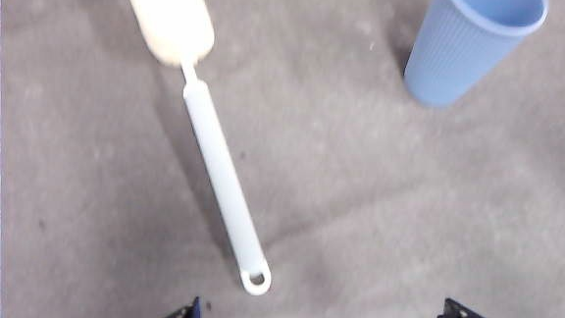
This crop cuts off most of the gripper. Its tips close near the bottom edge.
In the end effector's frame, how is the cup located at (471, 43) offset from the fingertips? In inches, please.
right 4.4 inches, up 3.2 inches, forward 9.6 inches
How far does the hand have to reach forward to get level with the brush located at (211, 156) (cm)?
~20.5 centimetres
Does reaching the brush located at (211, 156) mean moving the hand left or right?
left
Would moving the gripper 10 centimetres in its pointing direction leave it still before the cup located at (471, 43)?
yes
